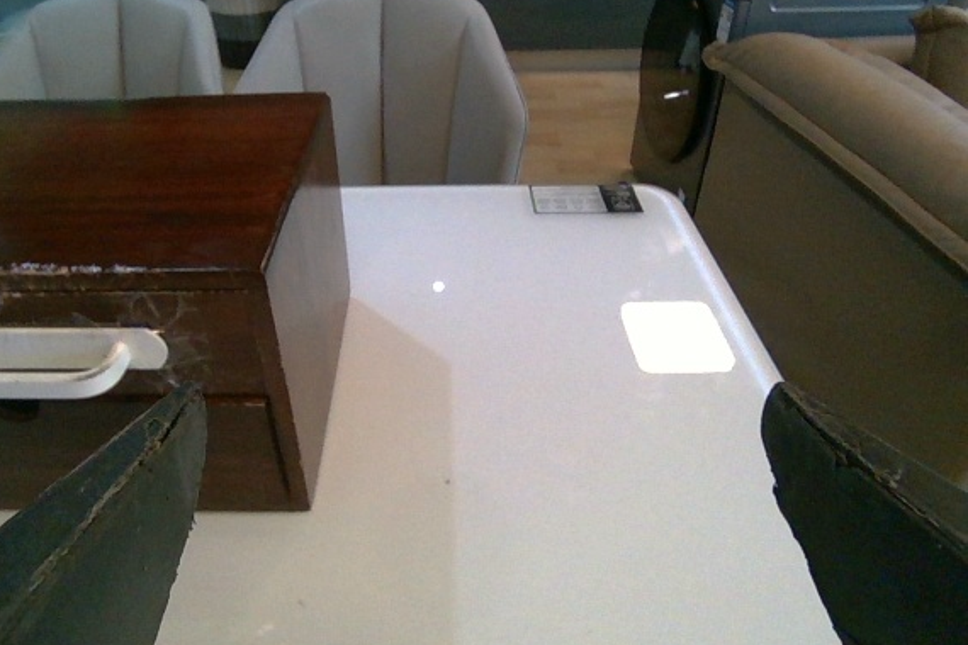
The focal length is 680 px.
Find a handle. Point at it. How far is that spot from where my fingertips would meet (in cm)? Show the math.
Where the fingertips would meet: pixel (477, 405), depth ≈ 10.0 cm
Handle: pixel (17, 360), depth ≈ 37.6 cm
Ahead = object depth − fingertip depth = 37.6 − 10.0 = 27.6 cm
Right of the fingertips ≈ -23.6 cm
Down from the fingertips ≈ 3.7 cm
Distance = √(ahead² + right² + down²) = √(27.6² + (-23.6)² + 3.7²) = 36.5 cm
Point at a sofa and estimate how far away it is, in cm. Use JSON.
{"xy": [849, 180], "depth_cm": 123.4}
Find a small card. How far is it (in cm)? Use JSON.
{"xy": [586, 197], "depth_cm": 86.8}
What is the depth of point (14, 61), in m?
1.103
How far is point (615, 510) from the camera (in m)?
0.487
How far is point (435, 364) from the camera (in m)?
0.620
